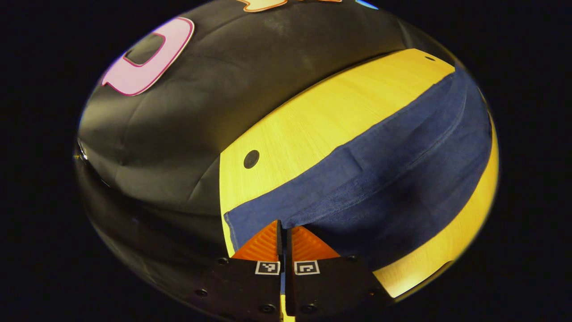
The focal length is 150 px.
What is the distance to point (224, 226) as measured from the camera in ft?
0.974

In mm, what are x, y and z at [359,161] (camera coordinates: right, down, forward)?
(107, -5, 188)

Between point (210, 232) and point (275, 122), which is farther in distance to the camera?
point (210, 232)

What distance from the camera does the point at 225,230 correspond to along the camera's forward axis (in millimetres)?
286

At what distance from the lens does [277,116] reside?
398mm

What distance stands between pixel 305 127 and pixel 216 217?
71.4cm

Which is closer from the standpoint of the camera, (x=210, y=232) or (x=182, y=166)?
(x=182, y=166)

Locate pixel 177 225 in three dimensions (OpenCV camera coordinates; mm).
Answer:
(-501, 322, 459)

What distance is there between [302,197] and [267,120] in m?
0.299

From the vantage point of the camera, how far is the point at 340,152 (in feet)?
0.709

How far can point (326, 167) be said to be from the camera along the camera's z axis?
0.718ft

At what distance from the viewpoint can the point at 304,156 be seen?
10.56 inches

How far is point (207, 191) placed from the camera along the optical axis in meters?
0.572

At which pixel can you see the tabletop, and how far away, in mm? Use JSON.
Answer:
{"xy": [321, 120], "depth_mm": 291}

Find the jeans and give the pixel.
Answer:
(384, 179)

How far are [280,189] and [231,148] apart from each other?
0.990 feet

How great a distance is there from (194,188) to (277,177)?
46.7 centimetres

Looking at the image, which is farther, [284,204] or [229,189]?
[229,189]

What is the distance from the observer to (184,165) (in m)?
0.446
